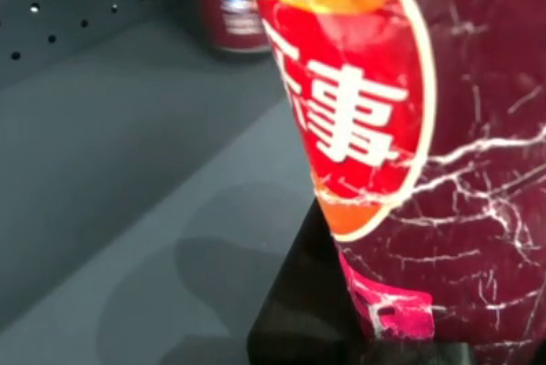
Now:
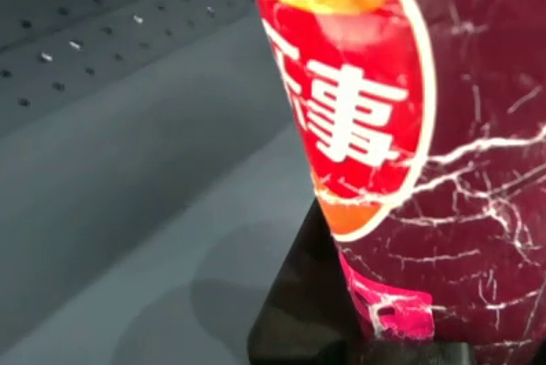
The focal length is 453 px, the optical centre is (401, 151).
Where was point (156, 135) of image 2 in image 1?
[129, 111]
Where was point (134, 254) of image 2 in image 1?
[108, 244]
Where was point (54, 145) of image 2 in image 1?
[12, 121]
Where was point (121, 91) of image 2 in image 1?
[89, 61]
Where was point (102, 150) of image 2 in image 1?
[68, 128]
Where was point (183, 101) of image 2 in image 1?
[159, 73]
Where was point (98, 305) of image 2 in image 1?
[68, 303]
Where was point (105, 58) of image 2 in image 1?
[68, 24]
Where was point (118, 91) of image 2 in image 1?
[86, 61]
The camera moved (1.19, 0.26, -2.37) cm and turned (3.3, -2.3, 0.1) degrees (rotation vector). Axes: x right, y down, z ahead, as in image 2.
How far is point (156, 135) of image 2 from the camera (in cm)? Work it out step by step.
Same point in image 1: (129, 111)
Lens distortion: small
With the camera's turn undone = (129, 111) rotated by (-3.3, 2.3, -0.1) degrees = (154, 138)
Shift in y = 138 − 135 = 3 px, too small to triangulate
Estimated depth ≈ 32.5 cm
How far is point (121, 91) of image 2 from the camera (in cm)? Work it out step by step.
Same point in image 1: (89, 61)
Lens distortion: small
With the camera's turn undone = (89, 61) rotated by (-3.3, 2.3, -0.1) degrees = (118, 90)
Shift in x = 118 − 121 = -3 px, too small to triangulate
Estimated depth ≈ 35.7 cm
